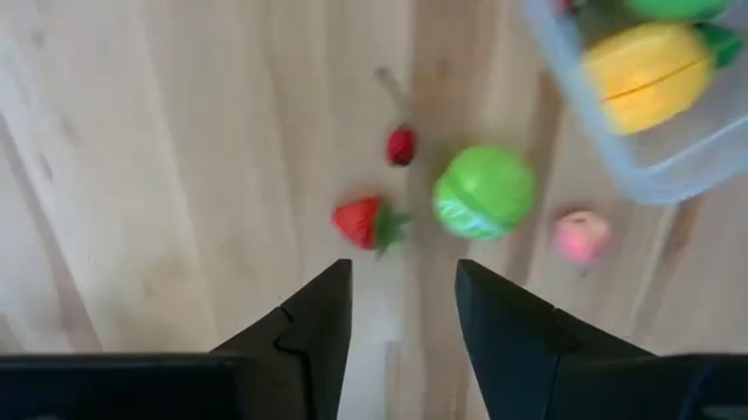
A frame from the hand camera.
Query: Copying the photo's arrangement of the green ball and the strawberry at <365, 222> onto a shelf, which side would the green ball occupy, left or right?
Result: right
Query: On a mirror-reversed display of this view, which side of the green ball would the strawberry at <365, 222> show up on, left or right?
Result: right
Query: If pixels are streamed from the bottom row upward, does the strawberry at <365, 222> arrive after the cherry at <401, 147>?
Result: no
